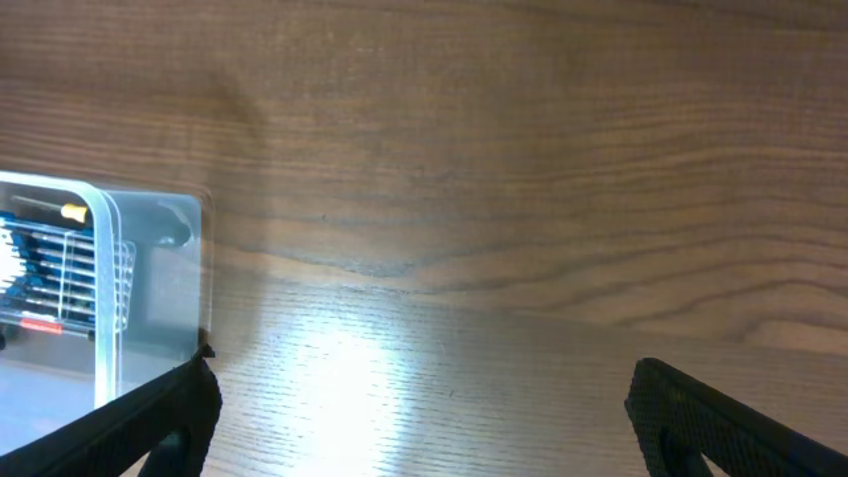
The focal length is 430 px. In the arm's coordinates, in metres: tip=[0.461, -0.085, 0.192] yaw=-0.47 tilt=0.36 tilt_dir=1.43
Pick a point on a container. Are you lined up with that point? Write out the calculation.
Container: at (104, 312)
Going straight down, the gripper lands at: (457, 260)
Error right in the image ~ -0.183 m
Error up in the image ~ -0.018 m
Image right, in the arm's axes = (cos(yaw), sin(yaw)) = (cos(-0.47), sin(-0.47)) = (0.892, -0.453)
Image up, in the arm's axes = (-sin(yaw), cos(yaw)) = (0.453, 0.892)
Move = error right * image right + error up * image up = -0.183 * (0.892, -0.453) + (-0.018) * (0.453, 0.892) = (-0.171, 0.067) m
New position = tip + move = (0.461, -0.085) + (-0.171, 0.067) = (0.290, -0.018) m
Length of the move = sqrt((-0.171)**2 + 0.067**2) = 0.184 m
Lined up (within 0.02 m)? 0.184 >= 0.02, so no
